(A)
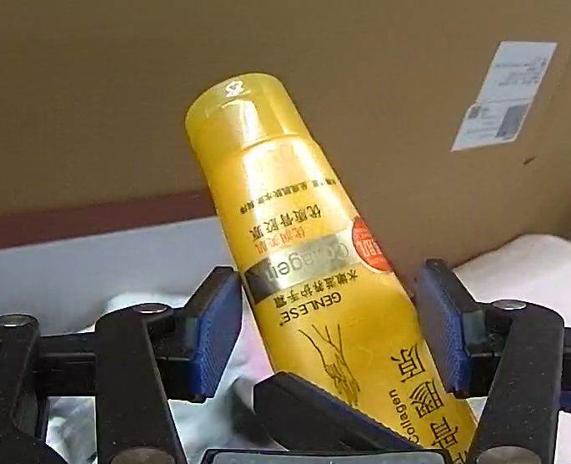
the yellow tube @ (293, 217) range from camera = 0.151 m
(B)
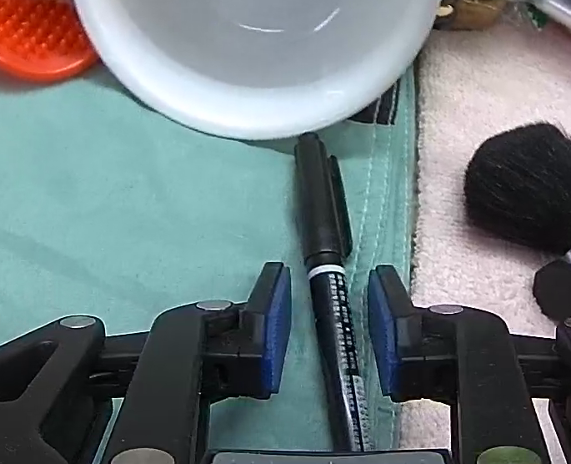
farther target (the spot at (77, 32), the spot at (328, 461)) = The spot at (77, 32)
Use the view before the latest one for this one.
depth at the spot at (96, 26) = 0.253 m
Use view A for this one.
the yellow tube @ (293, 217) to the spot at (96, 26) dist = 0.157 m
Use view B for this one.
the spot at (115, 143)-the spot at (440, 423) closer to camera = The spot at (440, 423)
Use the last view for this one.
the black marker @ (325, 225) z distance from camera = 0.171 m
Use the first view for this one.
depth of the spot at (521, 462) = 0.064 m
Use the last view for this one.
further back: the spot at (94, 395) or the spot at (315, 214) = The spot at (315, 214)
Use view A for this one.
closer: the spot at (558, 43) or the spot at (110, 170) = The spot at (110, 170)
